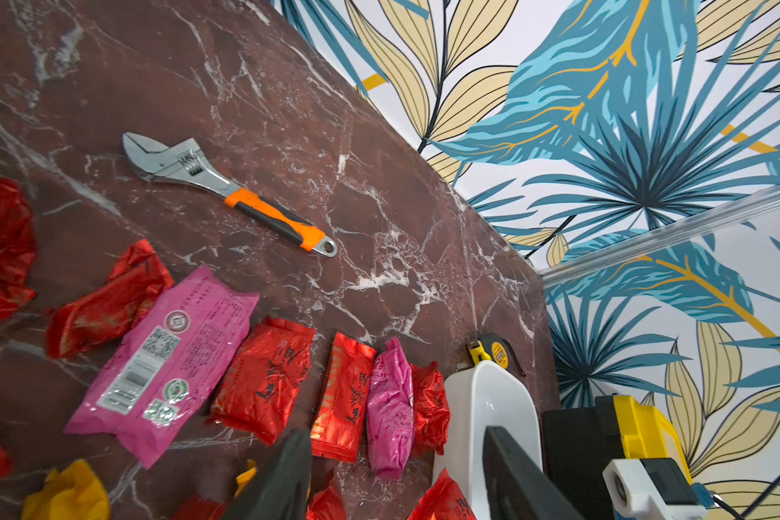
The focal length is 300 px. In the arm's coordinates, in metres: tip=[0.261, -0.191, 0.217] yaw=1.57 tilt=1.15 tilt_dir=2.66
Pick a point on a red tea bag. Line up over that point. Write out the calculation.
Red tea bag: at (338, 428)
Where the gripper would land: (194, 437)
Error right in the image ~ 0.115 m
Error up in the image ~ 0.007 m
Image right, in the arm's axes = (cos(yaw), sin(yaw)) = (cos(1.57), sin(1.57)) = (0.001, 1.000)
Image up, in the arm's axes = (-sin(yaw), cos(yaw)) = (-1.000, 0.001)
Move = error right * image right + error up * image up = 0.115 * (0.001, 1.000) + 0.007 * (-1.000, 0.001) = (-0.007, 0.115) m
New position = tip + move = (0.261, -0.191) + (-0.007, 0.115) = (0.254, -0.076) m
Distance to move = sqrt((-0.007)**2 + 0.115**2) = 0.115 m
Lined up to begin with (within 0.02 m)? 0.115 >= 0.02, so no
